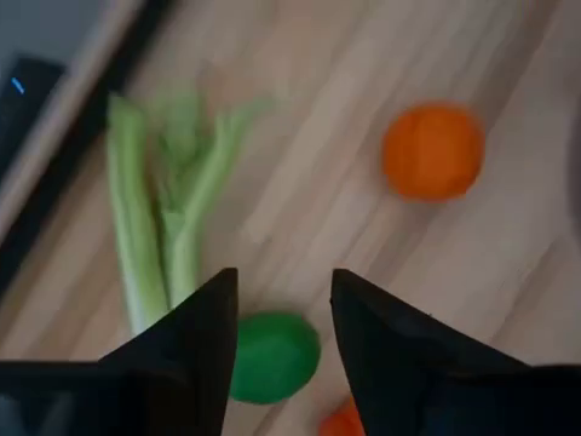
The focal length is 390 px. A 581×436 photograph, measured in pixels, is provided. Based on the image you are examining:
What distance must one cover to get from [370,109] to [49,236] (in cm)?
27.8

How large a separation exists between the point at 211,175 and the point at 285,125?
80 millimetres

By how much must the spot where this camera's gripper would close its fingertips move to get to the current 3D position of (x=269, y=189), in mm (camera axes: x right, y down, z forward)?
(-18, -43, 211)

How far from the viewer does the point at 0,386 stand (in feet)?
0.103

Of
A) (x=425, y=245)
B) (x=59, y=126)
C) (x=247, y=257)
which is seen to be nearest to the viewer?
(x=59, y=126)

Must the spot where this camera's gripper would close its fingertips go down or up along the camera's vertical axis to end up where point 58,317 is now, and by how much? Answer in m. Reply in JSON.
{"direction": "down", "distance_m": 0.060}

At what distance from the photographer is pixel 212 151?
275 millimetres

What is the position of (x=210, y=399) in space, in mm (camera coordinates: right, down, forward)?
(-14, 31, 66)

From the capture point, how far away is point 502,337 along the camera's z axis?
1.240 ft

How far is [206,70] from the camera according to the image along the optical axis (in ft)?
0.992

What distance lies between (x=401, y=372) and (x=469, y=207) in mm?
320

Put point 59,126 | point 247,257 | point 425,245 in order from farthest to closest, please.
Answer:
1. point 425,245
2. point 247,257
3. point 59,126

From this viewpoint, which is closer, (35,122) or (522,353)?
(35,122)

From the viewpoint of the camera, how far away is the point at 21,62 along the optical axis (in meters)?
0.275

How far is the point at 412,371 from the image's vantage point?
0.067 meters

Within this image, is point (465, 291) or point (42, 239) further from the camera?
point (465, 291)

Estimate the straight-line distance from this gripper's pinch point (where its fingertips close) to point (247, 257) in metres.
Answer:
0.216

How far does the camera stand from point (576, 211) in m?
0.379

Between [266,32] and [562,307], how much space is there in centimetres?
36.5

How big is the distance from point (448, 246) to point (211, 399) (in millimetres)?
328

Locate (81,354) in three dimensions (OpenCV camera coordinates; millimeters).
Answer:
(-170, 111, 303)

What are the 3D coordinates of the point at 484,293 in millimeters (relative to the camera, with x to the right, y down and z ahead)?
(175, 69, 370)

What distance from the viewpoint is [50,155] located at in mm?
273

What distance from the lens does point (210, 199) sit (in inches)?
11.09

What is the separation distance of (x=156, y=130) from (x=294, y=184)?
0.387 ft

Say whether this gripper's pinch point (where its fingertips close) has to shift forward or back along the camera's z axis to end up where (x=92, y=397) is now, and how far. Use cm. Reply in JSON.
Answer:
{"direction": "back", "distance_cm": 7.7}
